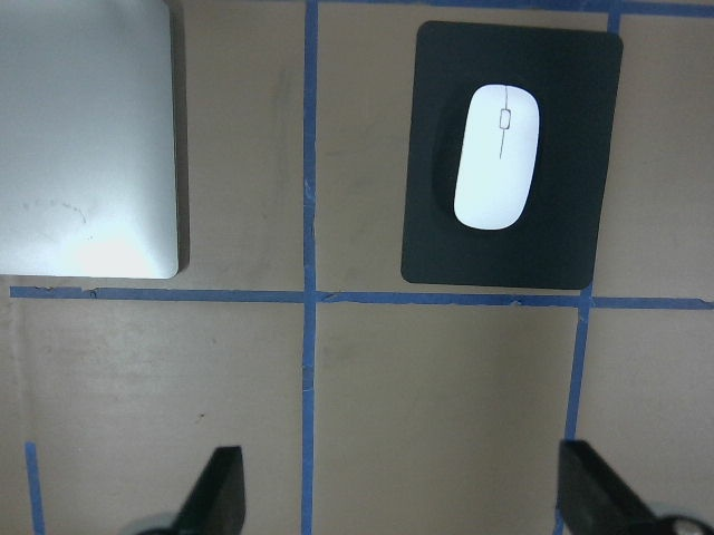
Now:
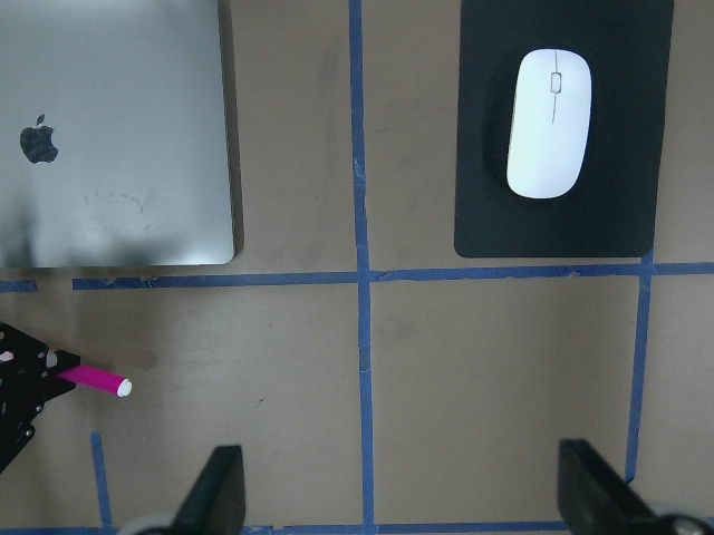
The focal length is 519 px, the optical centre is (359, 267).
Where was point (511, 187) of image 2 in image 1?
[458, 217]
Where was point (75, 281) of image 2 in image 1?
[13, 288]
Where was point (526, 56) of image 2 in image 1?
[477, 90]
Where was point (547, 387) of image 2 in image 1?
[485, 411]
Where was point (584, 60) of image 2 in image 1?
[533, 98]
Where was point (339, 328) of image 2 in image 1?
[284, 347]
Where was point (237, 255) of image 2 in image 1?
[181, 270]
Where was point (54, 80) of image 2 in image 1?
out of view
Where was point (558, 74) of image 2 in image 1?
[507, 110]
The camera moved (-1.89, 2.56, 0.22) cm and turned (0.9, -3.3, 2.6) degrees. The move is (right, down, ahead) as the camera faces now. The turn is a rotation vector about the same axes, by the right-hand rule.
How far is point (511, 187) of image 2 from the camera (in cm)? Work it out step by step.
Same point in image 1: (458, 217)
Lens distortion: small
With the camera's turn undone = (458, 217) rotated by (-0.9, 3.3, -2.6) degrees = (487, 219)
Disparity in y = 219 - 187 = 32 px
Pixels from centre = 219 - 267 = -48 px
Depth = (focal length * move down - pixels from centre * move ahead) / disparity = (519 * 2.56 - (-48) * 0.22) / 32 = (1328.64 - (-10.56)) / 32 = 1339.2 / 32 = 41.9 cm
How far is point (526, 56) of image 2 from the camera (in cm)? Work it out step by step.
Same point in image 1: (477, 90)
Lens distortion: small
With the camera's turn undone = (477, 90) rotated by (-0.9, 3.3, -2.6) degrees = (500, 91)
Disparity in y = 91 - 56 = 35 px
Pixels from centre = 91 - 267 = -176 px
Depth = (focal length * move down - pixels from centre * move ahead) / disparity = (519 * 2.56 - (-176) * 0.22) / 35 = (1328.64 - (-38.72)) / 35 = 1367.36 / 35 = 39.1 cm
